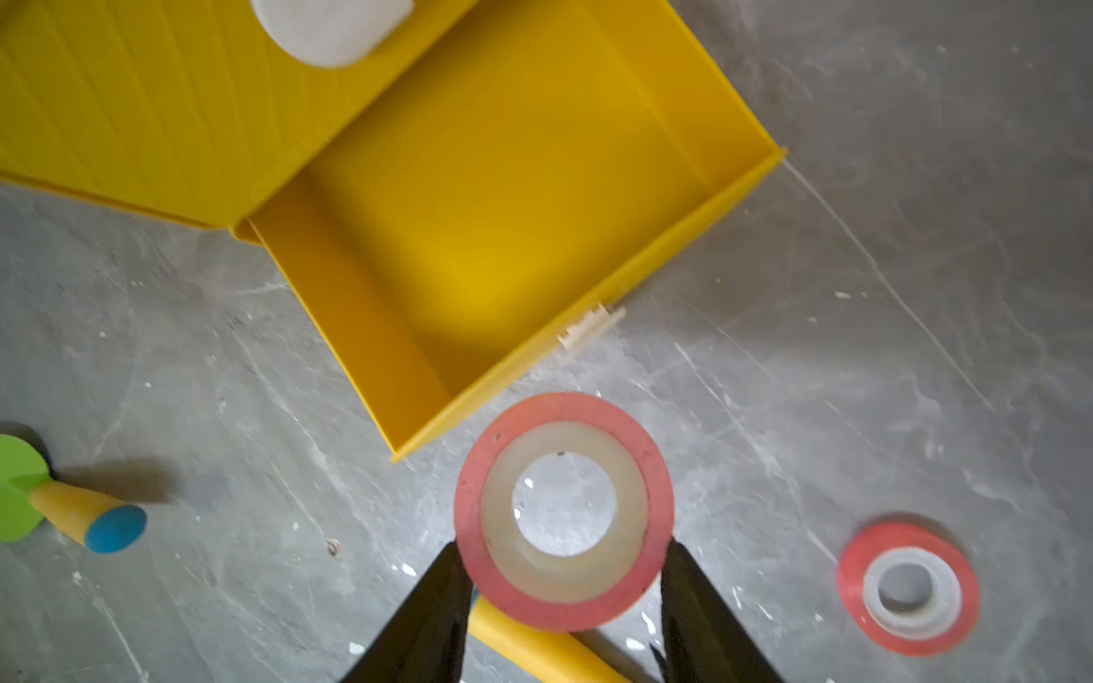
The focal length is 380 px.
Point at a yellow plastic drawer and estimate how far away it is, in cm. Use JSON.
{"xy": [563, 143], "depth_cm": 20.5}
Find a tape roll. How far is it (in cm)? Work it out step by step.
Position in the image: (559, 593)
Edge pixels: (564, 393), (564, 632)
Size in the image = 632 − 393 = 239 px
Real size ≈ 5.3 cm
Distance from the camera = focal length × real size ÷ size in the image = 380 × 5.3 ÷ 239 = 8.4 cm
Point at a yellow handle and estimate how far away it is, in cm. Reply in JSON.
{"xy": [548, 655], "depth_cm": 19.2}
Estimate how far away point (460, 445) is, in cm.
22.1
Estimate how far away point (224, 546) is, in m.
0.249
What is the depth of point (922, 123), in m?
0.179
